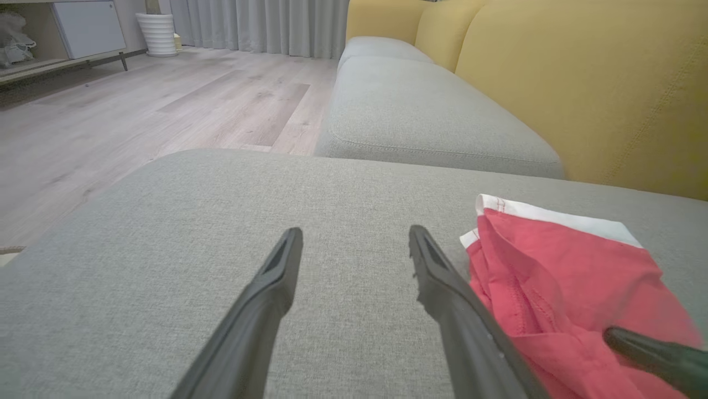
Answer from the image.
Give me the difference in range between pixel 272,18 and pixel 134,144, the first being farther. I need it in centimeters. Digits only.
197.3

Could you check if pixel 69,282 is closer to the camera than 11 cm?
no

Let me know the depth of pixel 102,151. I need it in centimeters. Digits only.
106.9

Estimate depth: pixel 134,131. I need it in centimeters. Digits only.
124.2

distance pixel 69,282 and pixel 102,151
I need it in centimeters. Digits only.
123.3

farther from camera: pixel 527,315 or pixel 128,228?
pixel 128,228

